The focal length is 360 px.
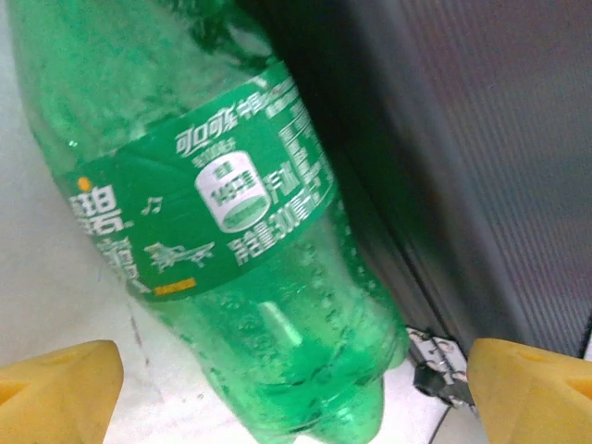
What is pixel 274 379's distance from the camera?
0.09 m

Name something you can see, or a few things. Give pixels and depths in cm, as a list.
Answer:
- pale table [37,306]: 9.8 cm
- green translucent plastic bottle [214,213]: 6.5 cm
- flat black rectangular case [462,139]: 10.3 cm

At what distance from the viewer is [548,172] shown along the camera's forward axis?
0.463ft

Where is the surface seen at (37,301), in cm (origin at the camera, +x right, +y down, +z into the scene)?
(-6.9, 2.1, 9.8)

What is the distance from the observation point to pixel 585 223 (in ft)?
0.55

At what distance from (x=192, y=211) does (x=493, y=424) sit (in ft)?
0.27

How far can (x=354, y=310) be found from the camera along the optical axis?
93 millimetres

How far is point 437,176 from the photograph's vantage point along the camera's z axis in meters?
0.10

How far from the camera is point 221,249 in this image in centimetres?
6.8

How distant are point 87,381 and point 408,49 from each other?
10.6 cm

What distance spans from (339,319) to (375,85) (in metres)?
0.06

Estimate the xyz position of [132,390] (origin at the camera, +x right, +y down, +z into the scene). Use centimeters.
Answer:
(-5.0, 5.3, 11.4)

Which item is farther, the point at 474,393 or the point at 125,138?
the point at 474,393

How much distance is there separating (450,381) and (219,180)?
6.06 inches

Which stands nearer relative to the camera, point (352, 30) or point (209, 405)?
point (352, 30)

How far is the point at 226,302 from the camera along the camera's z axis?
2.90 inches

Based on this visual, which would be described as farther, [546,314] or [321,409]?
[546,314]

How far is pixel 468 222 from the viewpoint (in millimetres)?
107
